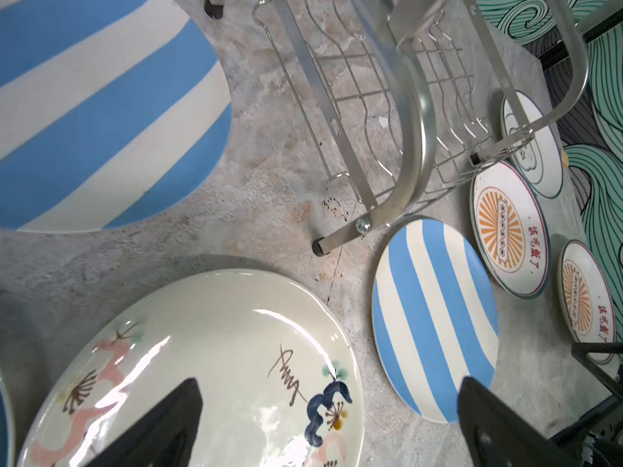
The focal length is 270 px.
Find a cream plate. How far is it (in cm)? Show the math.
Location: (222, 341)
Endpoints: (67, 367), (358, 367)
Apparent size = 358 − 67 = 291 px
True size ≈ 18.3 cm
Depth = focal length × true size ÷ apparent size = 270 × 18.3 ÷ 291 = 17.0 cm
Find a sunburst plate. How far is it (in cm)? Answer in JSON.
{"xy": [507, 230], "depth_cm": 42.3}
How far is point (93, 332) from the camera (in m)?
0.162
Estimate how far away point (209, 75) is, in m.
0.222
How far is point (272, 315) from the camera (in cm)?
20.5
